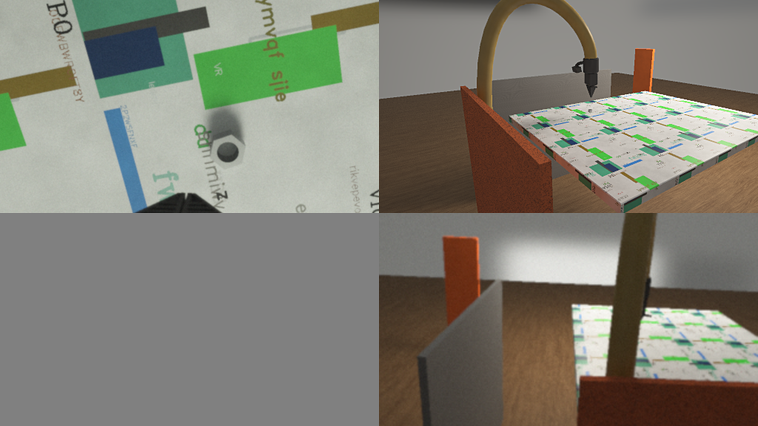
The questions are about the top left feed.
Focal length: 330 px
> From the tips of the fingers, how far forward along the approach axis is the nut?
7.1 cm
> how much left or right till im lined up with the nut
right by 2.0 cm
